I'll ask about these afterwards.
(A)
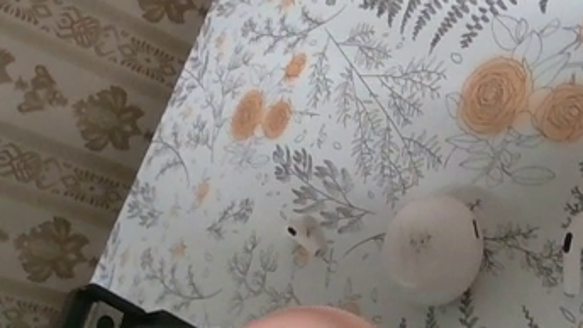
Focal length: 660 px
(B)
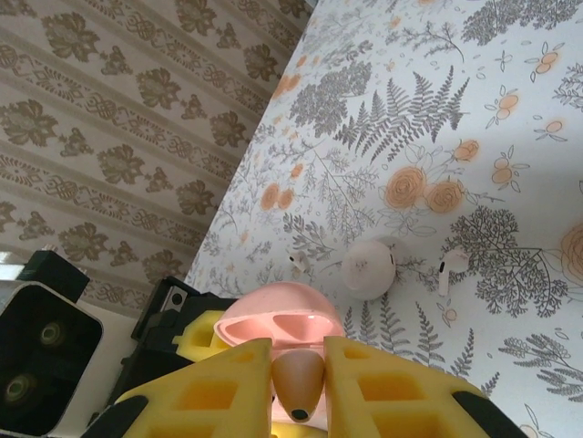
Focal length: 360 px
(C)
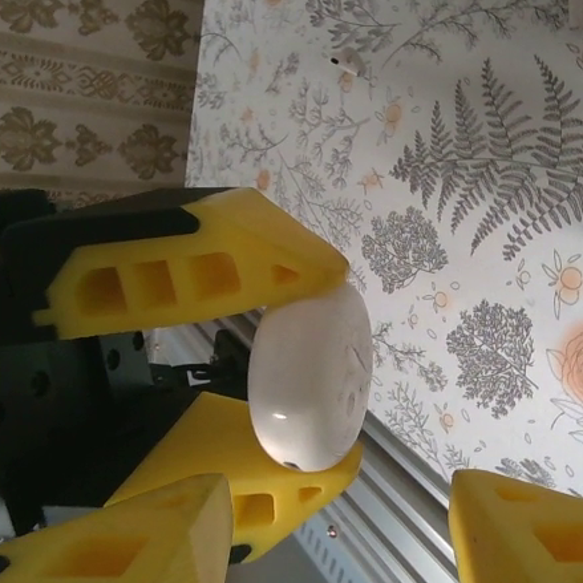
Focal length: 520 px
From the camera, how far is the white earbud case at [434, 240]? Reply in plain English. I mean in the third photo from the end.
The depth is 11.2 inches.
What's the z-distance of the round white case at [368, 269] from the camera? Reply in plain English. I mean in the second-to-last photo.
11.0 inches.
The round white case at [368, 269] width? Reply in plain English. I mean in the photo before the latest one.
Roughly 1.8 inches.
